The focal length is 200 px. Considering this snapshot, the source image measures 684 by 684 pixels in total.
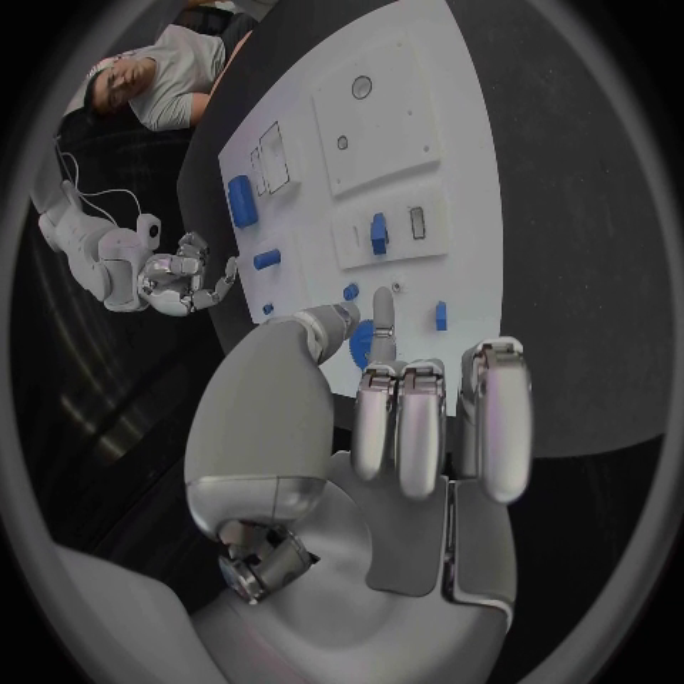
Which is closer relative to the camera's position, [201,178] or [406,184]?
[406,184]

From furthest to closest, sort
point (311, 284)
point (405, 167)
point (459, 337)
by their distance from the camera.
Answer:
1. point (311, 284)
2. point (459, 337)
3. point (405, 167)

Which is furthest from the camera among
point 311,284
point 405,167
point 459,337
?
point 311,284

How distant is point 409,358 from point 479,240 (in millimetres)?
129

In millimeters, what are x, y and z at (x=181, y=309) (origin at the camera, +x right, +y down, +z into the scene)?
(-243, -39, 225)

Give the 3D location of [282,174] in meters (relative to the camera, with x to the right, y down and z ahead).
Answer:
(-0.076, -0.162, 0.193)

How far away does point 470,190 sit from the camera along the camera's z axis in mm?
131

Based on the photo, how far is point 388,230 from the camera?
176 millimetres

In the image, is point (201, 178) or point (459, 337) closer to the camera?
point (459, 337)

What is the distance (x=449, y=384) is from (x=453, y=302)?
78 millimetres

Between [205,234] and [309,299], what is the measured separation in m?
0.353

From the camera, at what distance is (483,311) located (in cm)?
16.5

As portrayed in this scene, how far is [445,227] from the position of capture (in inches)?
5.90

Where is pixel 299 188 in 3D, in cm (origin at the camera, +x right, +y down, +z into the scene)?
(-5.8, -15.6, 21.2)

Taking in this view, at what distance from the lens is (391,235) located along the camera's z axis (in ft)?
0.580

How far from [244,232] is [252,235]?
0.025 meters

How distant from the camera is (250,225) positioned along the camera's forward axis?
0.908ft

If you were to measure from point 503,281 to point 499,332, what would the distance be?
0.042 meters

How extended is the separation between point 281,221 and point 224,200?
183mm

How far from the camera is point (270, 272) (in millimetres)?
276

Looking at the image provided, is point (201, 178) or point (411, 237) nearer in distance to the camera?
point (411, 237)

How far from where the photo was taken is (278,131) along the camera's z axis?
170mm

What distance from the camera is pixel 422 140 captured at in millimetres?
128
